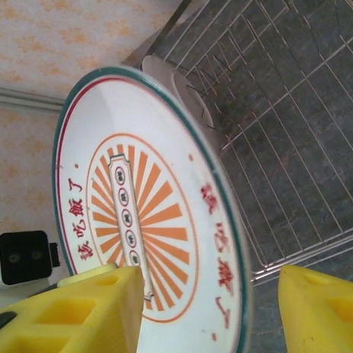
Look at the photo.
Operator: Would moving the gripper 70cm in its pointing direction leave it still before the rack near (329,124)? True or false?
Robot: False
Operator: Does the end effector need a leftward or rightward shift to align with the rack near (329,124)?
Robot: Right
